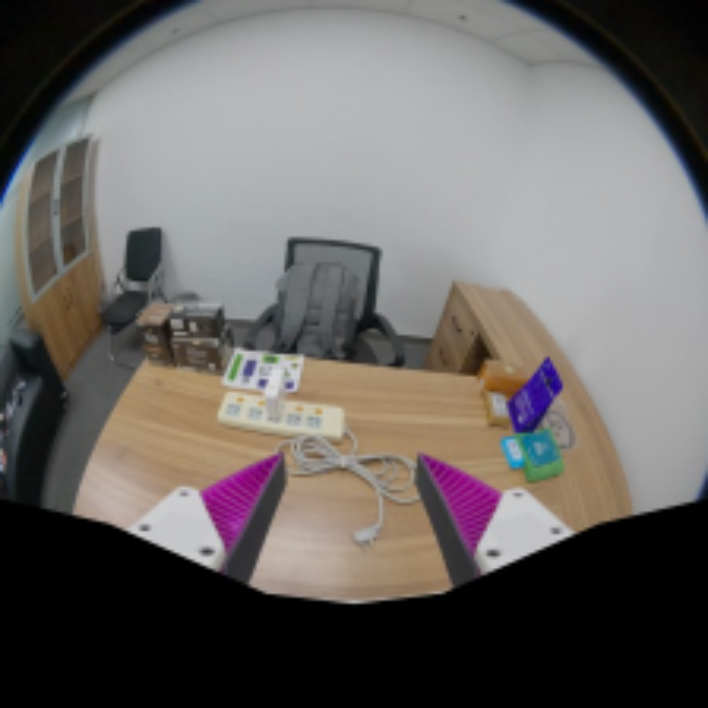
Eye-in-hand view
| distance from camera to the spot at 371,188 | 53.5 in |
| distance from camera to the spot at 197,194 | 49.7 in |
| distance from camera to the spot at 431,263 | 66.1 in |
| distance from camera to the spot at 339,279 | 41.5 in |
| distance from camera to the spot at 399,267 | 66.4 in |
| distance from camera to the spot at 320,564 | 13.9 in |
